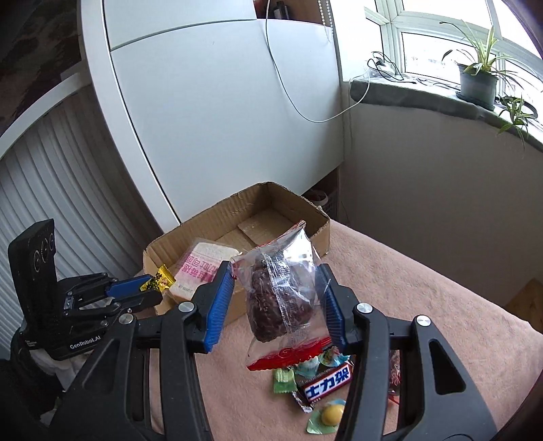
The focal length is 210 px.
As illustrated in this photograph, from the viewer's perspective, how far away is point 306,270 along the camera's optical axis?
103mm

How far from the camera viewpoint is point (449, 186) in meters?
0.47

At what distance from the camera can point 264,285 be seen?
9.7cm

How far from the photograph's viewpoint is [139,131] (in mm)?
275

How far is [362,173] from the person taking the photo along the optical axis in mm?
731

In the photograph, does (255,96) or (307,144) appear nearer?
(255,96)

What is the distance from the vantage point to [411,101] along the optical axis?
17.31 inches

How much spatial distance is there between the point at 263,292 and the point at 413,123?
2.113 ft

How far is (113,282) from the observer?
17.3cm

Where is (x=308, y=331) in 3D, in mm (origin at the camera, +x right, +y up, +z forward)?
(17, -55, 85)

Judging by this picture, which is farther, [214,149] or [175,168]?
[214,149]

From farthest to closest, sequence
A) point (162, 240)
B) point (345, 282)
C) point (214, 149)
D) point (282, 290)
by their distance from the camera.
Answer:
point (214, 149), point (162, 240), point (345, 282), point (282, 290)

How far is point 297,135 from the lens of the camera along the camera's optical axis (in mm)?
542

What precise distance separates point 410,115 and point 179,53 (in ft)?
1.99

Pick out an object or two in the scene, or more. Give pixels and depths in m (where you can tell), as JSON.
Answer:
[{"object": "dark cake", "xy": [280, 299], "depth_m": 0.091}, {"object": "chocolate bar", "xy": [328, 380], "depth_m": 0.160}, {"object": "yellow ball candy", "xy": [331, 415]}]

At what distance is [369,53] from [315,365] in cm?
102.9

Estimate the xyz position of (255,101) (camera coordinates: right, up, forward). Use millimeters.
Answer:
(-38, 248, 412)

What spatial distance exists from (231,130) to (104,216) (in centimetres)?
36.5
